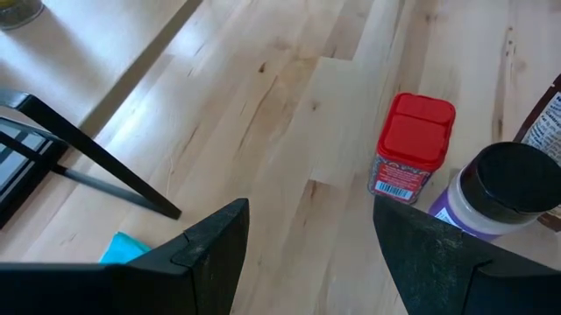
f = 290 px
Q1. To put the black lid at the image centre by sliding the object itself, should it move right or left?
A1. Left

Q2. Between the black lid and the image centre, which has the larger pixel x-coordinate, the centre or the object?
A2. The object

